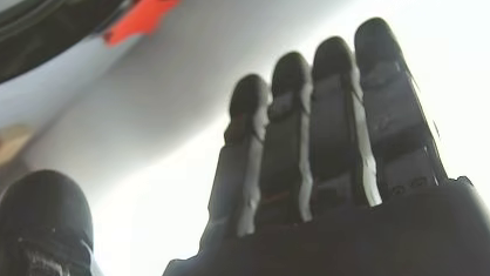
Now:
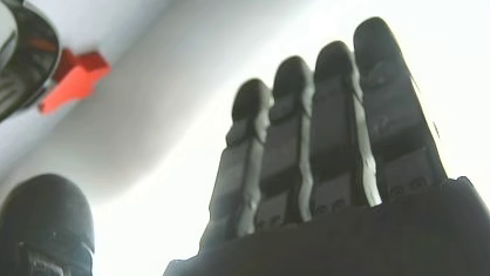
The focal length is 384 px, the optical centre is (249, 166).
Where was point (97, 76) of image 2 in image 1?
[166, 9]
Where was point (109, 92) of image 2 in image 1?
[170, 31]
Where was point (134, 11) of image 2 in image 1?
out of view
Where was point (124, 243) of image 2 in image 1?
[172, 194]
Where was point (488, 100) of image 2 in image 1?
out of view
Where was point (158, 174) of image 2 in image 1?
[214, 122]
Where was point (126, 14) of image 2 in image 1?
out of view
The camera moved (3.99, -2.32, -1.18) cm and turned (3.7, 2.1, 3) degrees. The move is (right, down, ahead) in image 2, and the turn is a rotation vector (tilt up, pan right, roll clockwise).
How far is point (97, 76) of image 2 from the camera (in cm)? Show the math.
Match in image 1: (166, 9)
Lens distortion: small
With the camera's turn undone = (166, 9) rotated by (-3.7, -2.1, -3) degrees = (146, 41)
Shift in x = 146 - 97 = 49 px
Pixels from centre = 146 - 249 = -103 px
Depth = (focal length * move right - pixels from centre * move ahead) / shift = (384 * 3.99 - (-103) * (-1.18)) / 49 = (1532.16 - 121.54) / 49 = 1410.62 / 49 = 28.8 cm
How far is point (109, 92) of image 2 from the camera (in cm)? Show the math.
Match in image 1: (170, 31)
Lens distortion: small
With the camera's turn undone = (170, 31) rotated by (-3.7, -2.1, -3) degrees = (151, 62)
Shift in x = 151 - 109 = 42 px
Pixels from centre = 151 - 249 = -98 px
Depth = (focal length * move right - pixels from centre * move ahead) / shift = (384 * 3.99 - (-98) * (-1.18)) / 42 = (1532.16 - 115.64) / 42 = 1416.52 / 42 = 33.7 cm
